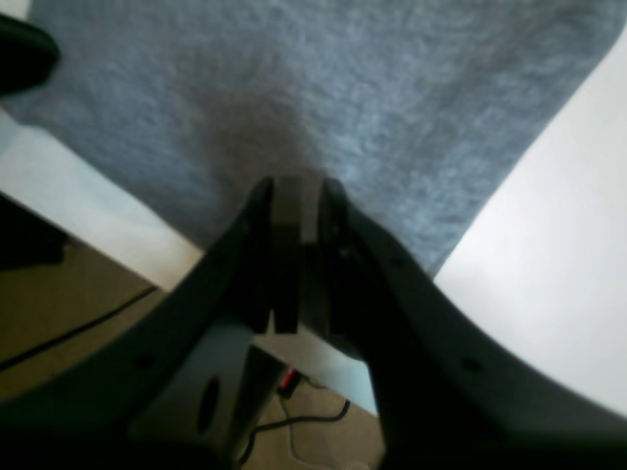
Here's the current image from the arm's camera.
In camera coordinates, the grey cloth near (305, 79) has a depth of 139 mm.
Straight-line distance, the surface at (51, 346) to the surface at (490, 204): 1339 mm.
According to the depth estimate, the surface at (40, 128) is 171 mm from the camera.
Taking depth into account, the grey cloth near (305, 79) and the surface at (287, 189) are 60 mm apart.
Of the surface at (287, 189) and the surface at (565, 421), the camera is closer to the surface at (565, 421).
